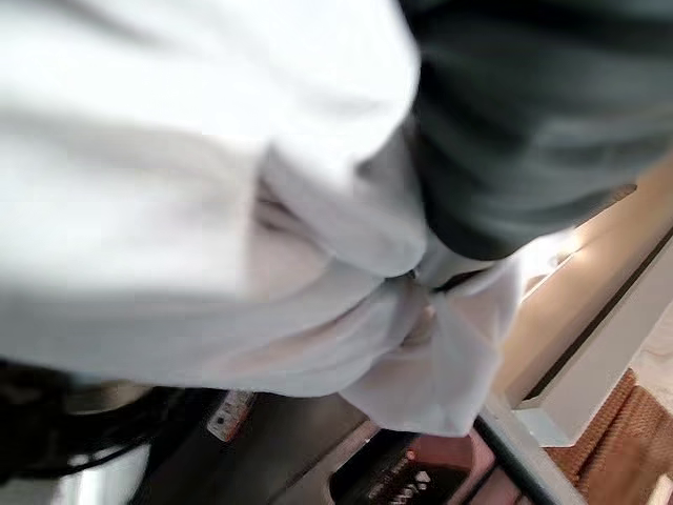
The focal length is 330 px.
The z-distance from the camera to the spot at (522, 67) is 0.051 meters.
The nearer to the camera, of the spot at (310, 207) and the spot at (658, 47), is the spot at (658, 47).
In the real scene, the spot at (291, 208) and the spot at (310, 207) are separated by 0.005 meters, point to point.
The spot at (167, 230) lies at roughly 0.062 meters from the camera.
